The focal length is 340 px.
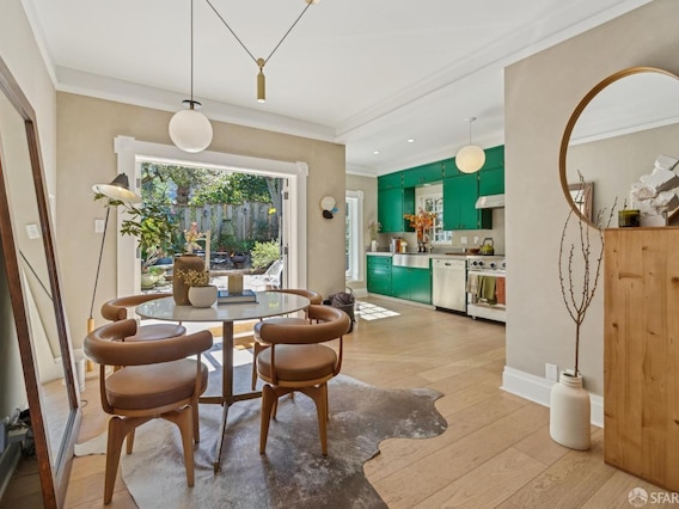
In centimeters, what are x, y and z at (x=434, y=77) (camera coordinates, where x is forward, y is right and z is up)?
(328, 90, 170)

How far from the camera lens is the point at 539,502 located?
1.56 metres

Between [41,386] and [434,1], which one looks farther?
[434,1]

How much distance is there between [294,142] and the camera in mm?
4401

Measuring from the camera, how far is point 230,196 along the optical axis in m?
7.94

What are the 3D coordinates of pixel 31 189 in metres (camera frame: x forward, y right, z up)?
(1.86, -1.76, 0.37)

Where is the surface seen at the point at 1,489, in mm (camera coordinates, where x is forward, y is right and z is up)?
(1435, -1492, -1036)

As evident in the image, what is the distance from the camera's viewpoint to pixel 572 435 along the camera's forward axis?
1.98 m

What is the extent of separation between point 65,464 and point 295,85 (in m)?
3.41

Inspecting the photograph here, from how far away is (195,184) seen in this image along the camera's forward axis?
307 inches

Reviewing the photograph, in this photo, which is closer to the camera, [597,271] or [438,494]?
[438,494]

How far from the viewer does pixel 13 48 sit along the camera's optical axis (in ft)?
6.09

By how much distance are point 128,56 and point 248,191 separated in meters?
5.30

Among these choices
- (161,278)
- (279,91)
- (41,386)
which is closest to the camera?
(41,386)

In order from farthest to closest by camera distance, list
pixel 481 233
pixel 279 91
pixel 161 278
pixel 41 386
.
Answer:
pixel 161 278 > pixel 481 233 > pixel 279 91 > pixel 41 386

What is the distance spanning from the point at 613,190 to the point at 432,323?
10.3 ft

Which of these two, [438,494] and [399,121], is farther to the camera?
[399,121]

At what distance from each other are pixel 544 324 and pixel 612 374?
0.69 metres

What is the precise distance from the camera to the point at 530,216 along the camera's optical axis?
2.62 meters

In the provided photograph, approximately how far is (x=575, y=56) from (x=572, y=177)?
0.80 metres

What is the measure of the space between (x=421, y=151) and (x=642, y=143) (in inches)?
160

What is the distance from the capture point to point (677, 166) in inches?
75.3

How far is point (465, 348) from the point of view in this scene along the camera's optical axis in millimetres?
3820
